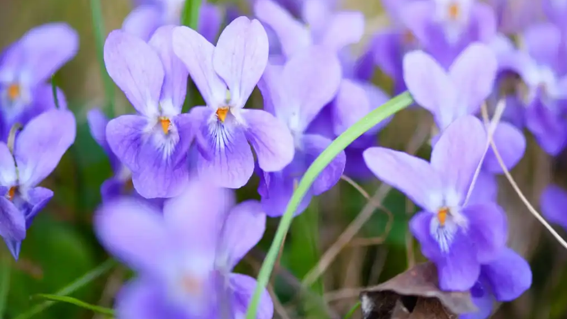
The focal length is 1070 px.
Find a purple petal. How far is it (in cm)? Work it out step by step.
Pixel: (241, 57)
Edge pixels: (236, 106), (245, 17)
Apparent size = √((245 - 236)² + (106 - 17)²) = 89 px
Actual size ≈ 1.2 cm
Depth = focal length × actual size / apparent size = 1070 × 1.2 / 89 = 14.4 cm
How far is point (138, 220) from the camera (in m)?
0.120
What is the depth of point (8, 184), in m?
0.146
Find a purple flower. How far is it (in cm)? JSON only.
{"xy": [184, 270], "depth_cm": 12.6}
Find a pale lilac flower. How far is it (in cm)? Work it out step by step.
Pixel: (155, 111)
Edge pixels: (139, 38), (161, 196)
Apparent size = √((161 - 139)² + (196 - 38)²) = 160 px
Actual size ≈ 2.2 cm
Depth = focal length × actual size / apparent size = 1070 × 2.2 / 160 = 14.7 cm
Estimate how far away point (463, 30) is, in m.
0.171
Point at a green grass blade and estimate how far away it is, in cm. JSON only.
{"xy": [290, 213], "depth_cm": 13.8}
